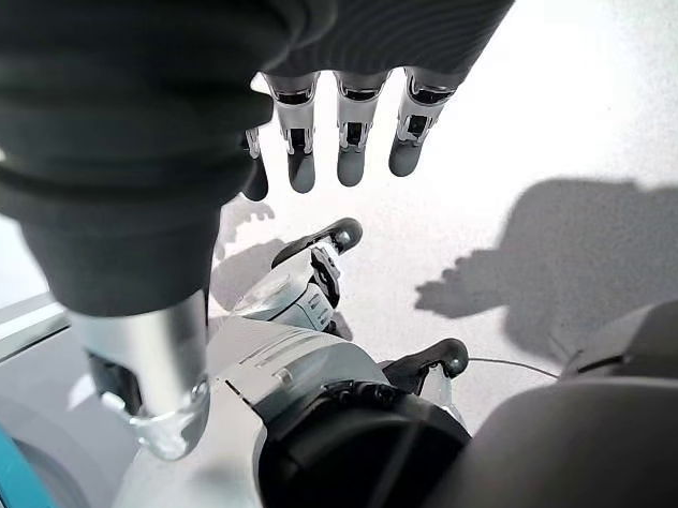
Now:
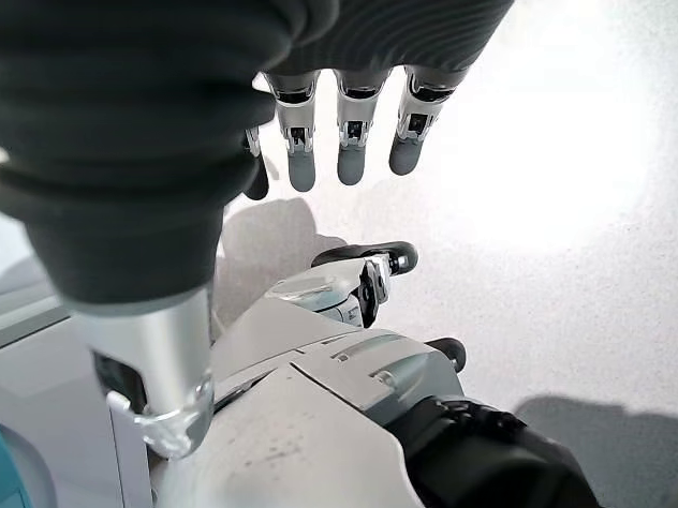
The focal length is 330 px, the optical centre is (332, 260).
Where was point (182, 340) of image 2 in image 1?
on the gripper
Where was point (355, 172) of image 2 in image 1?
on the gripper
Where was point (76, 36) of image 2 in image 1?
on the gripper
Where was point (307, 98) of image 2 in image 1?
on the gripper
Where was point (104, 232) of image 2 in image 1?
on the gripper
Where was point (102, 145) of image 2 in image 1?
on the gripper
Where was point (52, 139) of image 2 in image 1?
on the gripper
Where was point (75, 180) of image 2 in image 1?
on the gripper
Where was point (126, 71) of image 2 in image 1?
on the gripper
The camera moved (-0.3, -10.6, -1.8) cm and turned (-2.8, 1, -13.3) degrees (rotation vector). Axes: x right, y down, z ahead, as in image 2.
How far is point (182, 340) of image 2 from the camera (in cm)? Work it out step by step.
Same point in image 1: it moves with the camera, so can't triangulate
Depth ≈ 6.9 cm
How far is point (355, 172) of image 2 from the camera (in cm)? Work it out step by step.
Same point in image 1: it moves with the camera, so can't triangulate
Depth ≈ 17.2 cm
